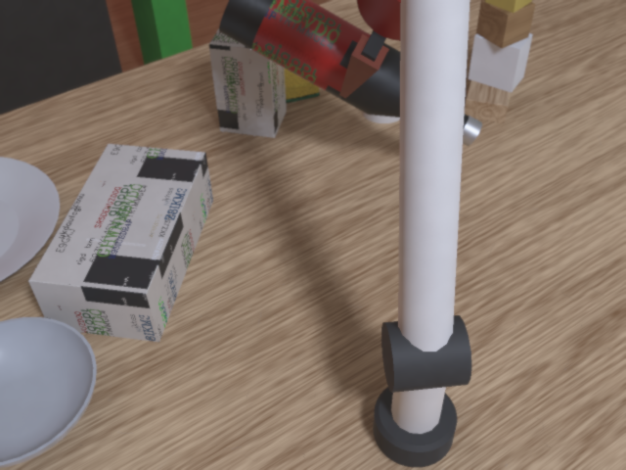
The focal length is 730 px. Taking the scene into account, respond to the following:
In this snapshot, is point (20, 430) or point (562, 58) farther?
point (562, 58)

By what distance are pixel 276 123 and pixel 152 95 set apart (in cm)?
20.7

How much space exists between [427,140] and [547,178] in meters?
0.489

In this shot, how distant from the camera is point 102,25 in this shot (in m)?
2.284

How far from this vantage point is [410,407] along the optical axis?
1.975 feet

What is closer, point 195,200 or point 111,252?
point 111,252

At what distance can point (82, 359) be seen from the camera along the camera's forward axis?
2.305 feet

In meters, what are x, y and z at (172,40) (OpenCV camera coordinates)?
(-0.464, -0.641, 2.417)

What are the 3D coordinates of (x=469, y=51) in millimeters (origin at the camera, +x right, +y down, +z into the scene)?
(241, -282, 1125)

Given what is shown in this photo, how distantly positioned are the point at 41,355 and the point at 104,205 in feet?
0.550

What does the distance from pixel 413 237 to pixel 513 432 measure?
0.851ft

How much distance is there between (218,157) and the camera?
95.3 centimetres

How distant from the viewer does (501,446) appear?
655 millimetres

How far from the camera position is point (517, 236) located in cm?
84.1

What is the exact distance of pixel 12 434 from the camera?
0.668 m

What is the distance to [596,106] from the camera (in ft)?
3.340

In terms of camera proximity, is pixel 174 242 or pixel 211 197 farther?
pixel 211 197
